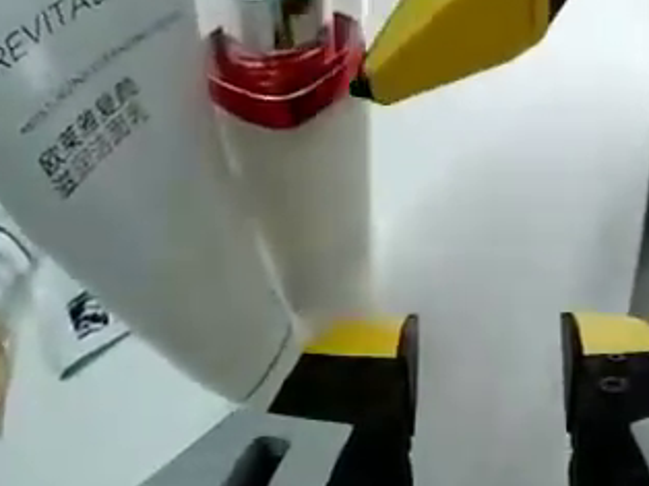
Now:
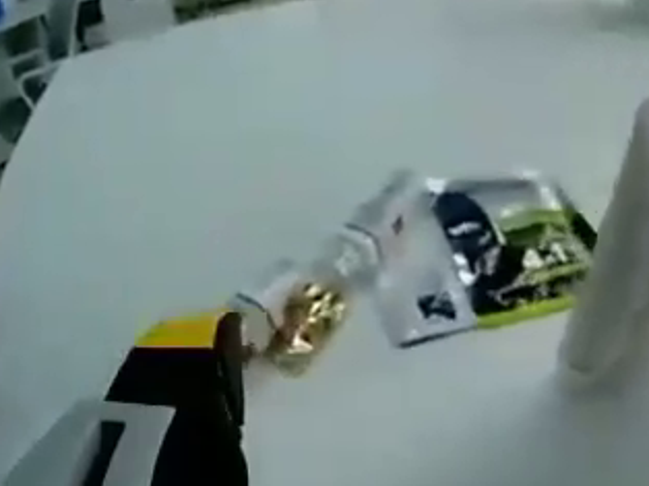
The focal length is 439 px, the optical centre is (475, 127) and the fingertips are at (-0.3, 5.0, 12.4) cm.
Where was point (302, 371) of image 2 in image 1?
[1, 428]
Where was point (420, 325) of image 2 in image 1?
[76, 343]
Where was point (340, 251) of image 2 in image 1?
out of view
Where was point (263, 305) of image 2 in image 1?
out of view
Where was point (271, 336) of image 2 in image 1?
out of view
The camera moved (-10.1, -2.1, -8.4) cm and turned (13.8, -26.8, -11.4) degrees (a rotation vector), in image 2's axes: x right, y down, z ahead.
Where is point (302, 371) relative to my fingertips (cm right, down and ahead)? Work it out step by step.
Same point in image 1: (1, 428)
Lens distortion: too large to triangulate
Depth by eye ≈ 21.6 cm
Right of the camera ≈ -10.2 cm
Down from the camera ≈ 14.4 cm
From the fingertips = (right, down, depth) - fingertips = (-10.2, 14.4, 21.6) - (-0.3, 5.0, 12.4) = (-9.9, 9.4, 9.2) cm
Between the fingers? no
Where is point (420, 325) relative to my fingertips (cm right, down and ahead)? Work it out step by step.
Same point in image 1: (76, 343)
Lens distortion: too large to triangulate
Depth by eye ≈ 25.5 cm
Right of the camera ≈ -3.4 cm
Down from the camera ≈ 12.5 cm
From the fingertips = (right, down, depth) - fingertips = (-3.4, 12.5, 25.5) - (-0.3, 5.0, 12.4) = (-3.1, 7.5, 13.1) cm
Between the fingers? no
